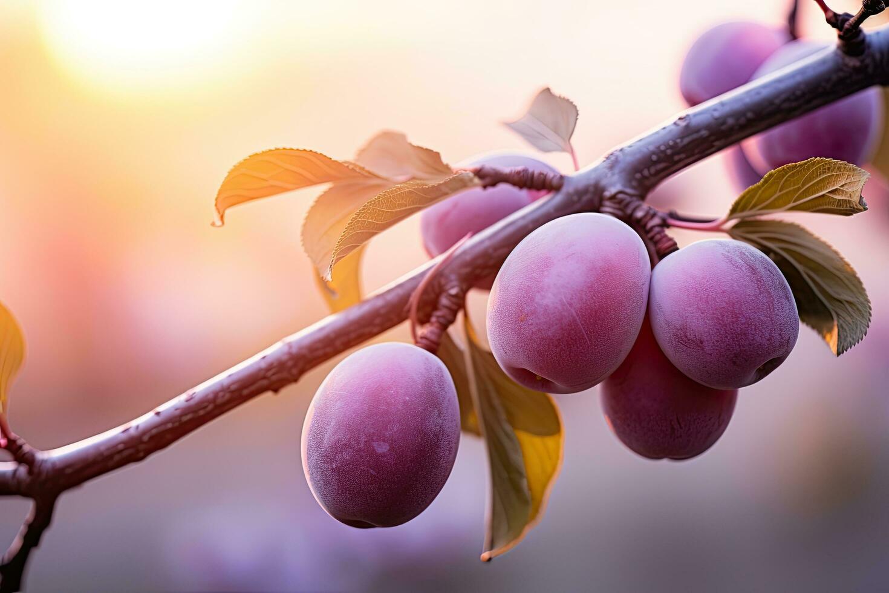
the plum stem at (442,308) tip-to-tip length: 1.4 in.
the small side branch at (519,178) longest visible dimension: 1.1 in.
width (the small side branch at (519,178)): 0.2 in.
